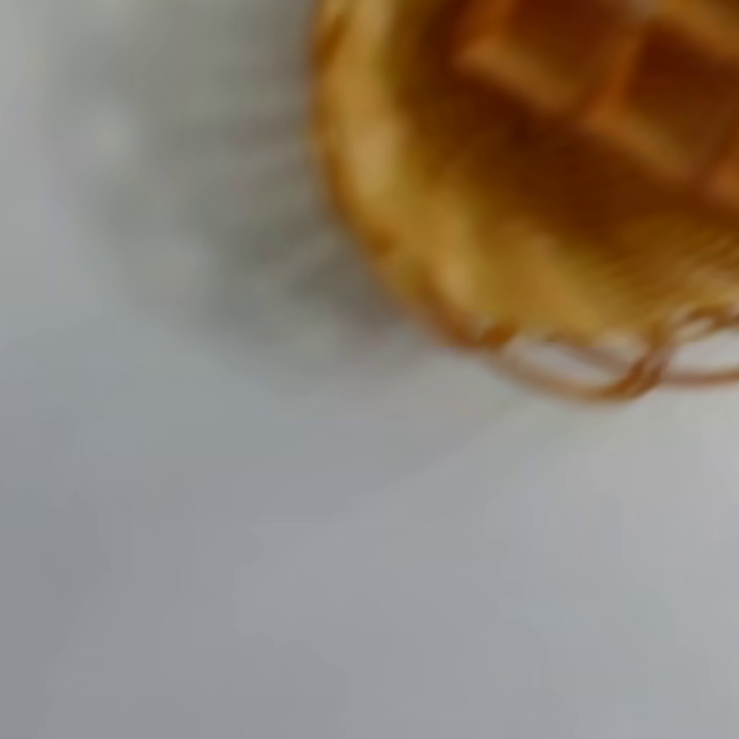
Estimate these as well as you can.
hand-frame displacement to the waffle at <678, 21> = Right by 4.5 cm, up by 3.1 cm and forward by 9.7 cm
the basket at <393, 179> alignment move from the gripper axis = Right by 0.5 cm and up by 0.1 cm
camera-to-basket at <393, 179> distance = 22.9 cm
